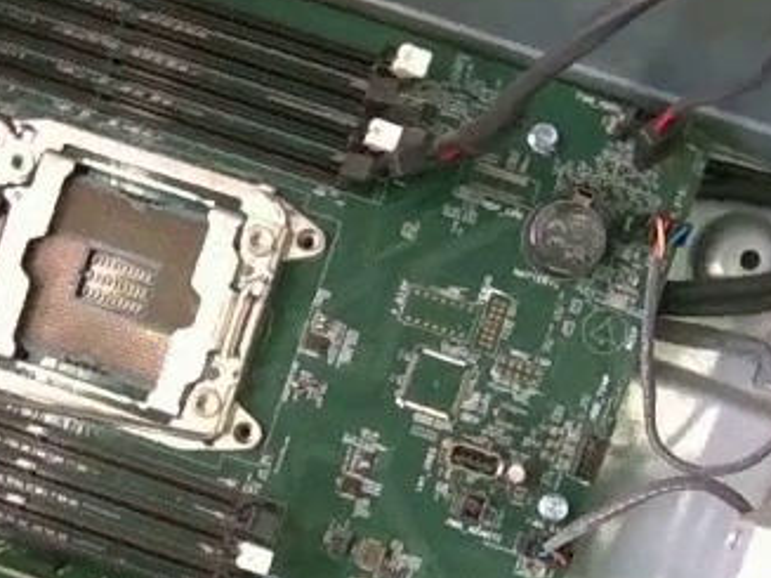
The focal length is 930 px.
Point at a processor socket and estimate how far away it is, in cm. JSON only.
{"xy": [116, 265], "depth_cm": 25.9}
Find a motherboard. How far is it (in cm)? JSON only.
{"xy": [38, 404], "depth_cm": 26.0}
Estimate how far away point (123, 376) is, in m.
0.259
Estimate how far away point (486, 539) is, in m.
0.259
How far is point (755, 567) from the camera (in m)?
0.177
